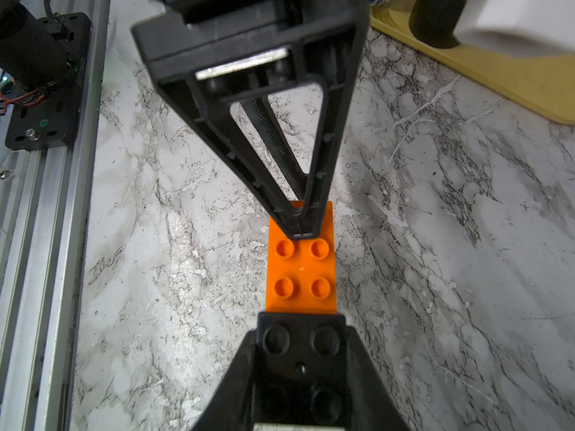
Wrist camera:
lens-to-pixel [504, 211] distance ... 24.0 cm
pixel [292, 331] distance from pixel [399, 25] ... 37.4 cm
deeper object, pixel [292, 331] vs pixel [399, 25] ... Pixel [399, 25]
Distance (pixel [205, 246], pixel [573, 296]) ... 34.8 cm
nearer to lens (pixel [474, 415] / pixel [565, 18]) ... Pixel [565, 18]
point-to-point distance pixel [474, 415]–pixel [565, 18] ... 25.2 cm
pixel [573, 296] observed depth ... 21.5 cm
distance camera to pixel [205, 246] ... 24.2 cm
